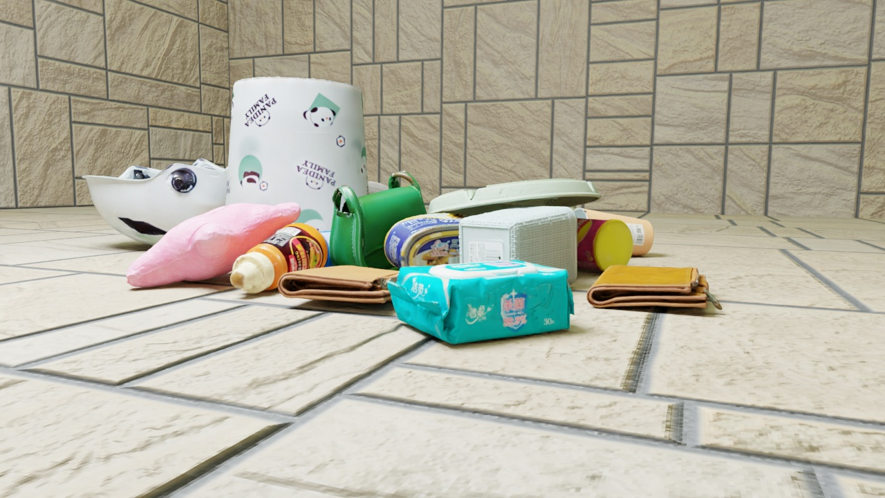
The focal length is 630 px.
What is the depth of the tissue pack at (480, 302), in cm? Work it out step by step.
Edge pixels: (393, 308), (573, 296)
Actual size ≈ 14.4 cm
Apparent size = sqrt((573 - 393)^2 + (308 - 296)^2) = 180 px
Distance from the camera = focal length * actual size / apparent size = 630 * 14.4 / 180 = 50.4 cm
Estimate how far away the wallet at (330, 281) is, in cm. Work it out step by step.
Edge pixels: (278, 283), (389, 291)
Actual size ≈ 10.9 cm
Apparent size = sqrt((389 - 278)^2 + (291 - 283)^2) = 111 px
Distance from the camera = focal length * actual size / apparent size = 630 * 10.9 / 111 = 61.9 cm
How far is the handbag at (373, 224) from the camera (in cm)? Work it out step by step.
Edge pixels: (391, 175), (391, 267)
Actual size ≈ 11.4 cm
Apparent size = 267 - 175 = 92 px
Distance from the camera = focal length * actual size / apparent size = 630 * 11.4 / 92 = 78.1 cm
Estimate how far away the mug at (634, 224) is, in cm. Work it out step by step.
Edge pixels: (577, 207), (645, 254)
Actual size ≈ 13.3 cm
Apparent size = sqrt((645 - 577)^2 + (254 - 207)^2) = 83 px
Distance from the camera = focal length * actual size / apparent size = 630 * 13.3 / 83 = 101.0 cm
